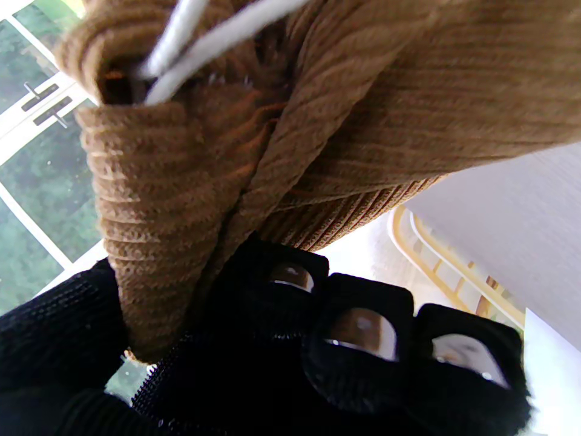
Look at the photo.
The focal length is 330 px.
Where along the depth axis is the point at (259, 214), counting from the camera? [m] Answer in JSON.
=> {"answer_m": 0.096}
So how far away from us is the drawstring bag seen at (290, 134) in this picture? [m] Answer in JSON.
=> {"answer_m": 0.091}
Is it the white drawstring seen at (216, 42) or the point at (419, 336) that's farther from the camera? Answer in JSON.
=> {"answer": "point at (419, 336)"}
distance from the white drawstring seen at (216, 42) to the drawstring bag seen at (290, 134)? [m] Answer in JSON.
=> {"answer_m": 0.029}
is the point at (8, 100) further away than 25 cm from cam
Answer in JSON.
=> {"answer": true}
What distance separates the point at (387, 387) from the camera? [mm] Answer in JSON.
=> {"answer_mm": 83}
